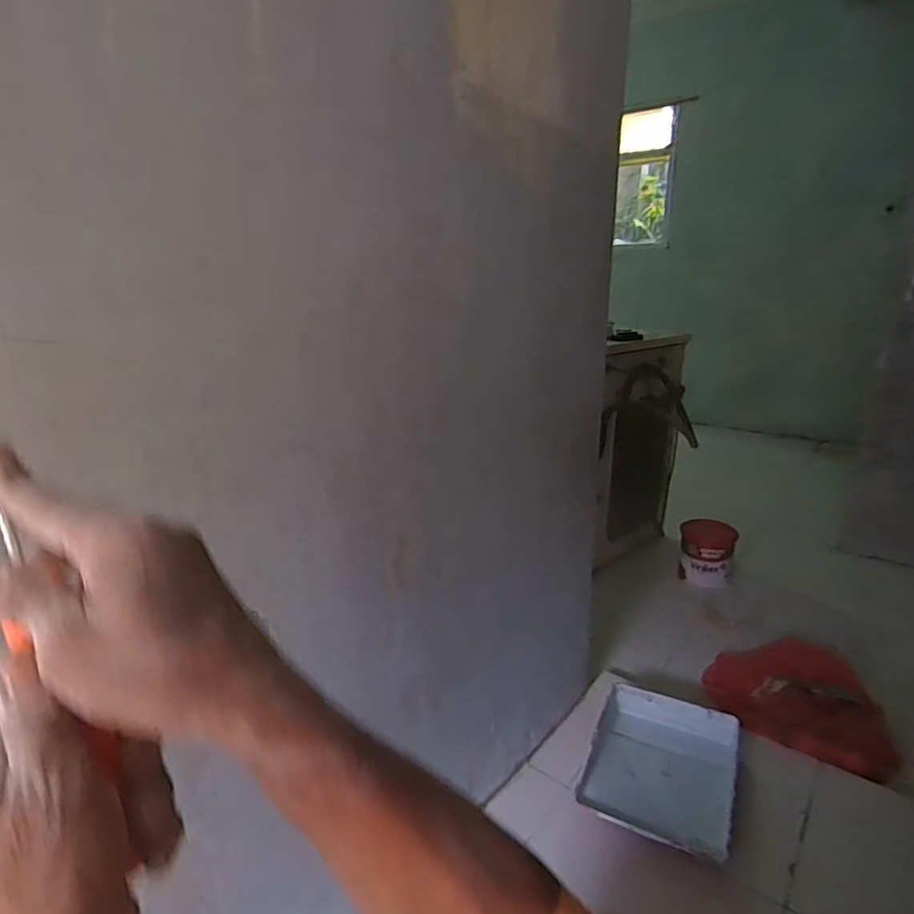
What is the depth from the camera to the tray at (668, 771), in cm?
121.5
